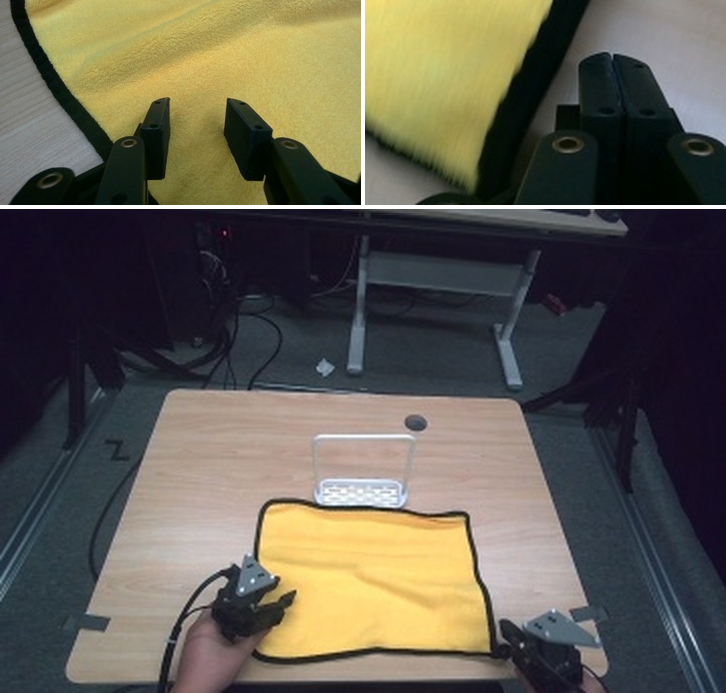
**Depth estimate for the surface at x=701, y=21, please. Use centimeters. Write numbers in words.**
fifteen centimetres

**At what distance from the camera does the surface at x=405, y=150 appear? Use centimeters. Write numbers in words.**
thirteen centimetres

**Measured from the camera, is the surface at x=620, y=68 farther than the surface at x=402, y=103? Return a boolean.**
false

**Let me know the depth of the surface at x=497, y=58. Use centimeters. Write numbers in words.**
fourteen centimetres

**Tell me the distance between the camera and the surface at x=581, y=174. Use centimeters. Write numbers in words.**
six centimetres

